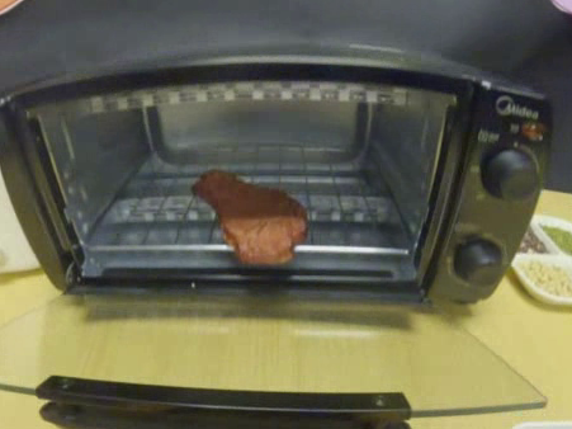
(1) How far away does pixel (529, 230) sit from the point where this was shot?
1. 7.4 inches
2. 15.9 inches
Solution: 2
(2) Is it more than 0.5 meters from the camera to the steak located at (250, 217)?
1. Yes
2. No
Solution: 2
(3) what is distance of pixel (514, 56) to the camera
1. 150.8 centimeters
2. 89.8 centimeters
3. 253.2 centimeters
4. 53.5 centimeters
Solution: 4
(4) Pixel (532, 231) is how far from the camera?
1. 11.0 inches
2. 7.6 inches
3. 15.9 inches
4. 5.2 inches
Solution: 3
